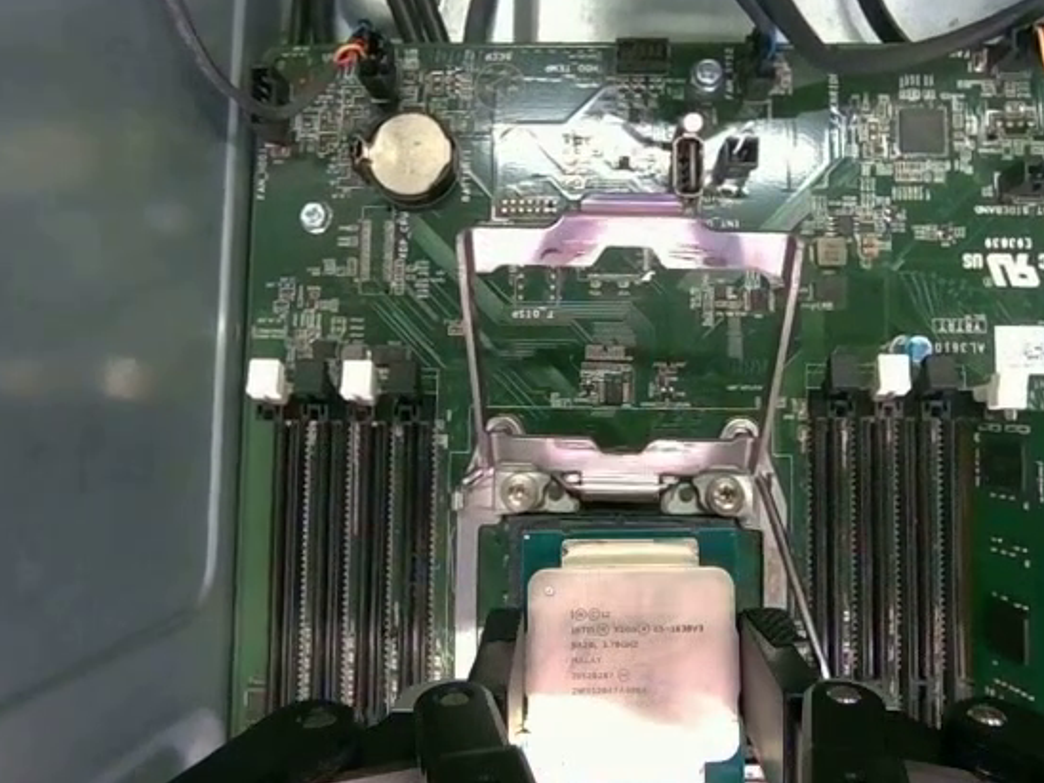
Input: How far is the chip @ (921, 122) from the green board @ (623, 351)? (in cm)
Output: Approximately 9.1 centimetres.
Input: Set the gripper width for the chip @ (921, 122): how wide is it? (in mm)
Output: 12 millimetres wide.
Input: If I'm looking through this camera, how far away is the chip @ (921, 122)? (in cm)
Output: Estimated at 18.1 centimetres.
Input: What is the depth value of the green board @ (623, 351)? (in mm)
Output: Looks like 179 millimetres.
